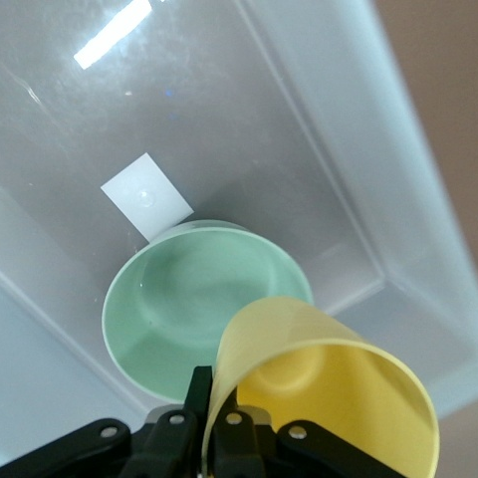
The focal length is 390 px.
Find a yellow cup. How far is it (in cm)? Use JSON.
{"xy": [297, 363], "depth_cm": 20.1}
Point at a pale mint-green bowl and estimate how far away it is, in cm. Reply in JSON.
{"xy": [172, 299], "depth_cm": 26.5}
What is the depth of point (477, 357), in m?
0.20
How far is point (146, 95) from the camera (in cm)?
21.3
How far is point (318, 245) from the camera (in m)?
0.27
